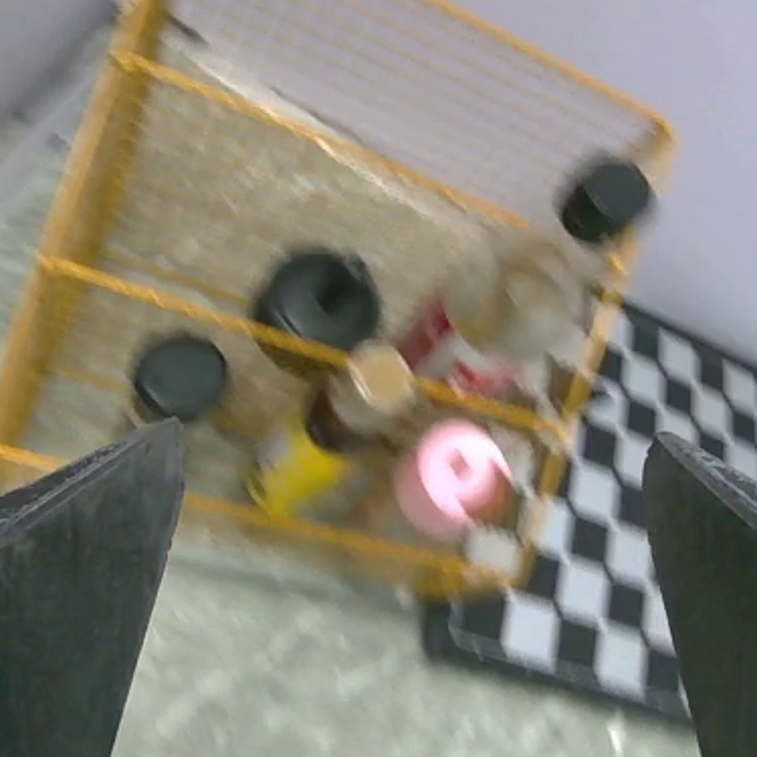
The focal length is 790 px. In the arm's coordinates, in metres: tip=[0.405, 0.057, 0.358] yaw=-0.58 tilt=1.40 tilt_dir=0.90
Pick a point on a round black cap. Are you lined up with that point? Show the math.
Round black cap: pixel (178, 374)
Where the gripper would land if lowered vertically: (141, 648)
Offset right in the image ≈ -0.024 m (measured parallel to the ground, though from here the point appears right of the landing spot)
Offset up in the image ≈ 0.093 m
Image right, in the arm's axes = (cos(yaw), sin(yaw)) = (cos(-0.58), sin(-0.58)) = (0.836, -0.548)
Image up, in the arm's axes = (-sin(yaw), cos(yaw)) = (0.548, 0.836)
Move = offset right · image right + offset up · image up = -0.024 · (0.836, -0.548) + 0.093 · (0.548, 0.836) = (0.031, 0.091) m
New position = tip + move = (0.405, 0.057) + (0.031, 0.091) = (0.436, 0.148) m
Distance to move = √(0.031² + 0.091²) = 0.096 m
Lined up (within 0.02 m)? 0.096 ≥ 0.02, so no
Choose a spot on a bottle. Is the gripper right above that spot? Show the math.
Bottle: pixel (507, 311)
Where the gripper would land if lowered vertically: (141, 648)
Offset right in the image ≈ 0.099 m
Offset up in the image ≈ 0.123 m
Image right, in the arm's axes = (cos(yaw), sin(yaw)) = (cos(-0.58), sin(-0.58)) = (0.836, -0.548)
Image up, in the arm's axes = (-sin(yaw), cos(yaw)) = (0.548, 0.836)
Move = offset right · image right + offset up · image up = 0.099 · (0.836, -0.548) + 0.123 · (0.548, 0.836) = (0.150, 0.049) m
New position = tip + move = (0.405, 0.057) + (0.150, 0.049) = (0.555, 0.106) m
Distance to move = √(0.150² + 0.049²) = 0.158 m
Lined up (within 0.02 m)? 0.158 ≥ 0.02, so no
